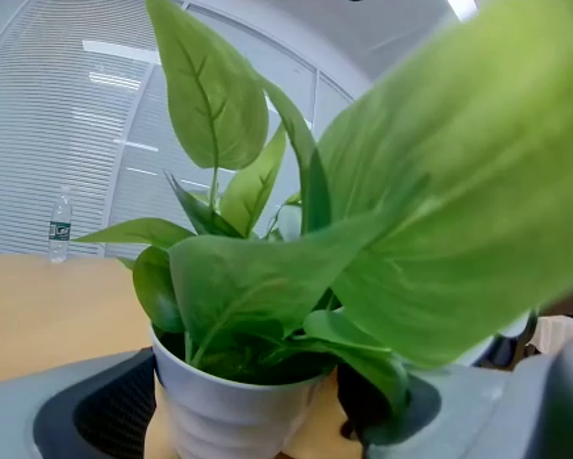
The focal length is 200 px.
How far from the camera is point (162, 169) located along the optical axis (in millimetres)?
847

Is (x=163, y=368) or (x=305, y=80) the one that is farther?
(x=305, y=80)

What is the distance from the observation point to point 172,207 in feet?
2.882

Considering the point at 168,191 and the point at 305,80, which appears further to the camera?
the point at 305,80

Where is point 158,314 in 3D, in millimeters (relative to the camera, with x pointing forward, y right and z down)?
(86, -68, 46)

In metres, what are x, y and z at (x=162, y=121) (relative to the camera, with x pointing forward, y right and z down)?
(0.841, -0.606, -0.574)

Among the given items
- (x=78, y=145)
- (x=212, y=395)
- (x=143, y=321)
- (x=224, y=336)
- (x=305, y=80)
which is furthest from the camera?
(x=305, y=80)

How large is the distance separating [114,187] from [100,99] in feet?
1.581

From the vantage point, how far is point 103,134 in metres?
0.662

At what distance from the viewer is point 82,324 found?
0.158 m

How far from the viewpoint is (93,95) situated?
24.11 inches

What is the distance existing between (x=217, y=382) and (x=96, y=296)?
0.366 metres

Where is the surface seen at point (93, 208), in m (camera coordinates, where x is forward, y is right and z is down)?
(0.646, -0.852, -0.123)

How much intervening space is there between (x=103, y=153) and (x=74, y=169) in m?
0.156

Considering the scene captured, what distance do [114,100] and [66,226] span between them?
0.733m

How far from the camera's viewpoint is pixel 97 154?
65.2cm

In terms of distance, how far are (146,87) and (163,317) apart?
1.243m

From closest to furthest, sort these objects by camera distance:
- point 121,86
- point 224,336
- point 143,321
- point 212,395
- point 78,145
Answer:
point 212,395, point 224,336, point 143,321, point 78,145, point 121,86

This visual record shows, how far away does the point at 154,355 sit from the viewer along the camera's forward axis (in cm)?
7.6

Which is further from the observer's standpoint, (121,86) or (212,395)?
(121,86)

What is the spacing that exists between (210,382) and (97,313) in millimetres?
287

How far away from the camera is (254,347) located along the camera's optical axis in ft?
0.289

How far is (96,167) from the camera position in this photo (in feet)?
2.137
